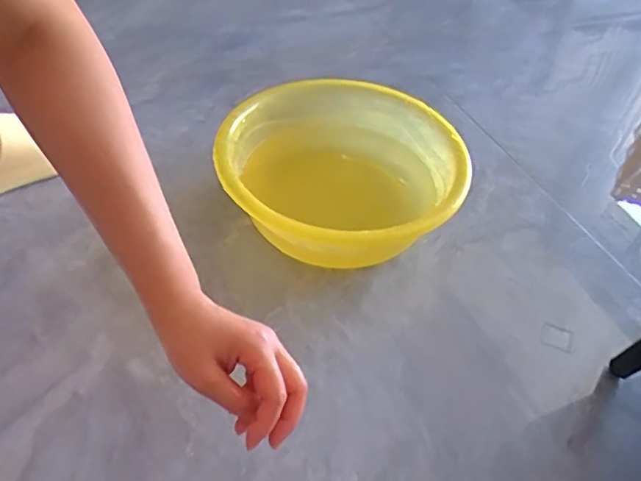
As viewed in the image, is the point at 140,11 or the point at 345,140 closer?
the point at 345,140

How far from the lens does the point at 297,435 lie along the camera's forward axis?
1.697 ft

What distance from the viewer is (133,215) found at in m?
0.396

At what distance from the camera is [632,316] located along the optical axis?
64.5 centimetres

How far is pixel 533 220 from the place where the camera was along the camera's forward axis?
0.739m

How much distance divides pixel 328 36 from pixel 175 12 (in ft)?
0.913

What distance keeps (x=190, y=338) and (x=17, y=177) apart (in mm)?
463

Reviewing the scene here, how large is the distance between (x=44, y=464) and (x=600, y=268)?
0.633 metres

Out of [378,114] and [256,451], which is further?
[378,114]

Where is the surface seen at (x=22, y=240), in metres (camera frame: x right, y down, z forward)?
(-0.342, 0.000, 0.653)

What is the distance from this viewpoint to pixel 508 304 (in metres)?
0.639

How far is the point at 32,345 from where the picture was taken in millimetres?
564

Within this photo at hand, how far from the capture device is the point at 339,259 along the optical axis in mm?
621

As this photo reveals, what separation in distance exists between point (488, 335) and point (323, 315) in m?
0.180

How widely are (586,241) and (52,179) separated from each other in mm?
674

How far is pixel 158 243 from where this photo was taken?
40.2 cm

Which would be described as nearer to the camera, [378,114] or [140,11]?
[378,114]

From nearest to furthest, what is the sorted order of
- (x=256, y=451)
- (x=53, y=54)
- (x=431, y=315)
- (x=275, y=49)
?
(x=53, y=54)
(x=256, y=451)
(x=431, y=315)
(x=275, y=49)

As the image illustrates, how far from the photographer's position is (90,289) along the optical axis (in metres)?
0.616

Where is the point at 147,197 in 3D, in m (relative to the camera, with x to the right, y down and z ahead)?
(-0.123, -0.031, 0.406)

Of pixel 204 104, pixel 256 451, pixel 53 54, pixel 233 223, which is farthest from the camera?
pixel 204 104

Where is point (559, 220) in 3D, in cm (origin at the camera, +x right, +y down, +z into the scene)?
(31.0, -2.6, 73.6)

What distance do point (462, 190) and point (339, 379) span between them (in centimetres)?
23.9
